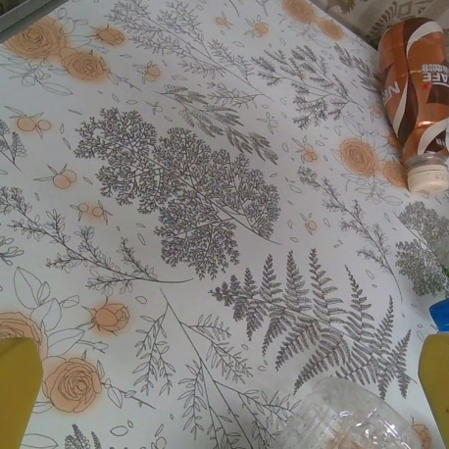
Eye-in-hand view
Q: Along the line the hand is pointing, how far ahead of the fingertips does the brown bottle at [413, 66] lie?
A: Something like 29.6 centimetres.
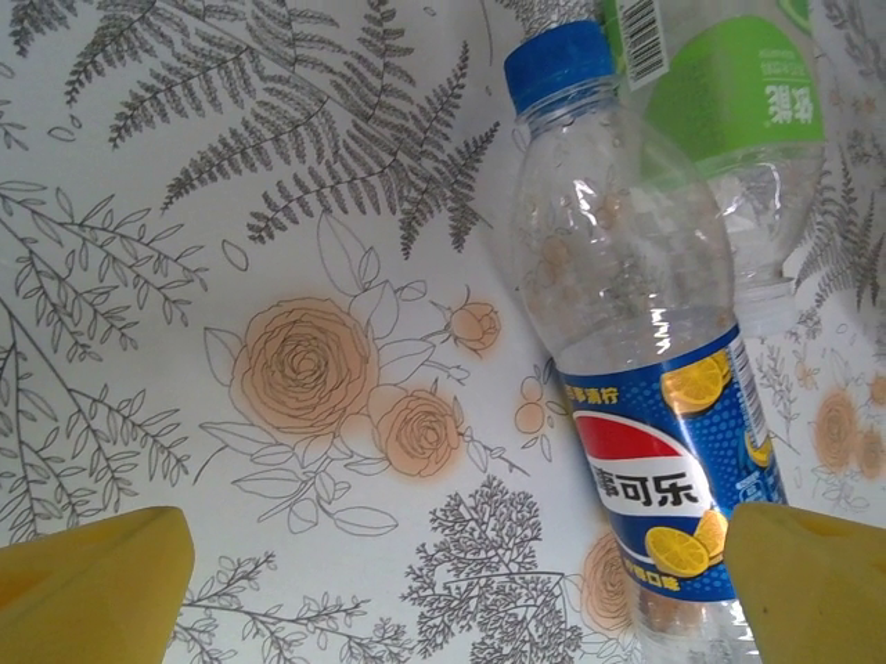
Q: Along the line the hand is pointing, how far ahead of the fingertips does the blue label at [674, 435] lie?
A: Something like 5.3 centimetres.
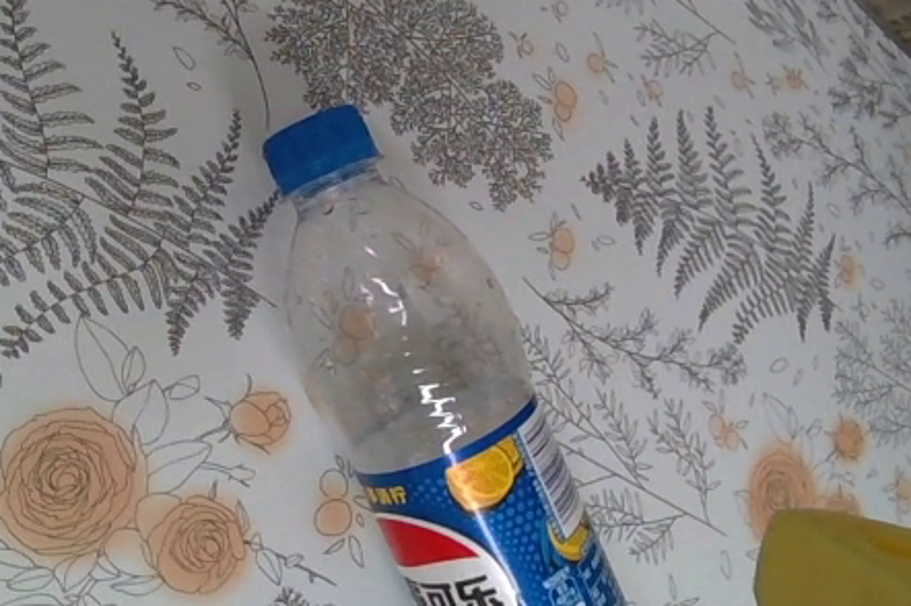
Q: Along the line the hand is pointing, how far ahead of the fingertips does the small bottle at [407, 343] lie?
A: Something like 11.4 centimetres.
